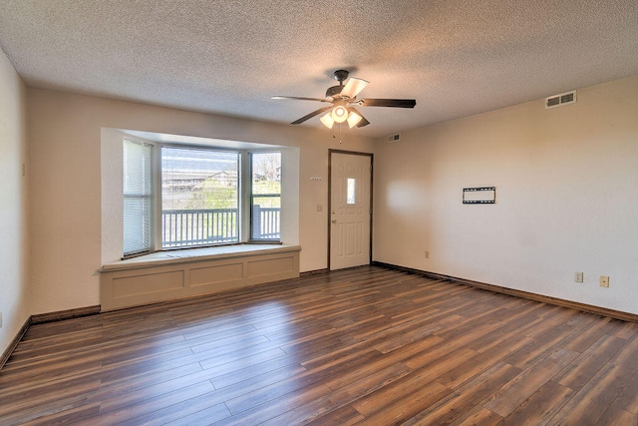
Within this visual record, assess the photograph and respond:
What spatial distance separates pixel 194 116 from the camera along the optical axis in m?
4.12

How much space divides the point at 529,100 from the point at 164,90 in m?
4.27

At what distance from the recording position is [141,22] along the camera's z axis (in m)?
2.07

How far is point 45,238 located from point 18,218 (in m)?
0.51

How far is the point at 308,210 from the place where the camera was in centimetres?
514

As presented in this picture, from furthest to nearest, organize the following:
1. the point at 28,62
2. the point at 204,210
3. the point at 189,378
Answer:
the point at 204,210
the point at 28,62
the point at 189,378

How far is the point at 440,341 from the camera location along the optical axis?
271 cm

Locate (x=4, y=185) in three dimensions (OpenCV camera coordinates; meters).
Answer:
(-2.52, -0.22, 2.44)

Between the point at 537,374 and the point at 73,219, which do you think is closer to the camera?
the point at 537,374

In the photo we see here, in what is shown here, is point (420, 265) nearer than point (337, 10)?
No

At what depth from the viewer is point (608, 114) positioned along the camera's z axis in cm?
322

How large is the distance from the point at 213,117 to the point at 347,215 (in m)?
2.80

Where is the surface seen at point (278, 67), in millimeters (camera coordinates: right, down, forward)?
(-364, -1311, 2748)

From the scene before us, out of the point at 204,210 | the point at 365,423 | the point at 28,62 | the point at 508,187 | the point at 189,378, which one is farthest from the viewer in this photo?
the point at 204,210

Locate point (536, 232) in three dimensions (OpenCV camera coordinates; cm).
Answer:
(271, 25, 380)

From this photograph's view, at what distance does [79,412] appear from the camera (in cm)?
181

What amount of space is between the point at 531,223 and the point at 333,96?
3003 mm

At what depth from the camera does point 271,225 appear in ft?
17.2

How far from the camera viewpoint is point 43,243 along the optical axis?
3225 mm

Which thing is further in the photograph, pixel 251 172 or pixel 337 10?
pixel 251 172

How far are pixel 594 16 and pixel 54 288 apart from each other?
5.28 metres

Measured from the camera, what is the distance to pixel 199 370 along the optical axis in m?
2.26

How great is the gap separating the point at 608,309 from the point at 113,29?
5224mm
